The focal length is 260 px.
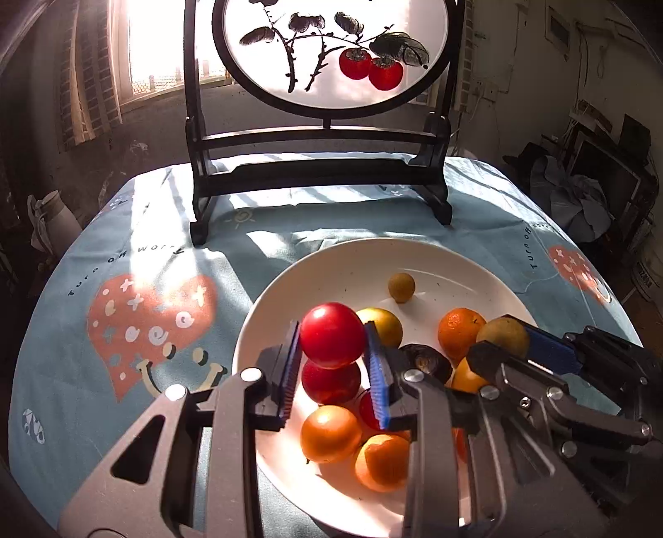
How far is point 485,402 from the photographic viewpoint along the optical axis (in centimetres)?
6.1

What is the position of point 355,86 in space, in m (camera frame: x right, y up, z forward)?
(0.030, 0.217, 0.259)

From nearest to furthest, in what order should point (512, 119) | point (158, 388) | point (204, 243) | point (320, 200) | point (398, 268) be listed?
point (158, 388) → point (398, 268) → point (204, 243) → point (320, 200) → point (512, 119)

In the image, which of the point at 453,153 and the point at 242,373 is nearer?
the point at 242,373

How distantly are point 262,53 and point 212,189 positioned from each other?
0.194 metres

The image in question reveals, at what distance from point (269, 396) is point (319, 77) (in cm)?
32.4

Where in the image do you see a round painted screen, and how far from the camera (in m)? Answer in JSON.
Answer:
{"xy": [332, 54], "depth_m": 0.230}

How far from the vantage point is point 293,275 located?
213mm

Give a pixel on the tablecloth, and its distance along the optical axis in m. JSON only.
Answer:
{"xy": [145, 315], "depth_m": 0.193}

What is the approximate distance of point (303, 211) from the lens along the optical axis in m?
0.335

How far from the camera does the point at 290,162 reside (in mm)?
323

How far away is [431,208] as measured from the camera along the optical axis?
1.222 ft

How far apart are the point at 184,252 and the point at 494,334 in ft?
1.001

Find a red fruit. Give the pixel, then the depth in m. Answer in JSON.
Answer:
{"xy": [332, 340], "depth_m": 0.102}

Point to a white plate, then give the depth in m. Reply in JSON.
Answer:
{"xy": [340, 265], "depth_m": 0.236}

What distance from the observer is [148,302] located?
20.4 cm

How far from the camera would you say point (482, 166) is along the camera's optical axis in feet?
1.688

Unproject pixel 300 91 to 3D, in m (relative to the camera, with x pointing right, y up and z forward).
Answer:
(-0.039, 0.214, 0.264)

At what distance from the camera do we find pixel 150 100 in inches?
23.80

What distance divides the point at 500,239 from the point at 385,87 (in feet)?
0.873

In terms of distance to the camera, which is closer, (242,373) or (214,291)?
(242,373)
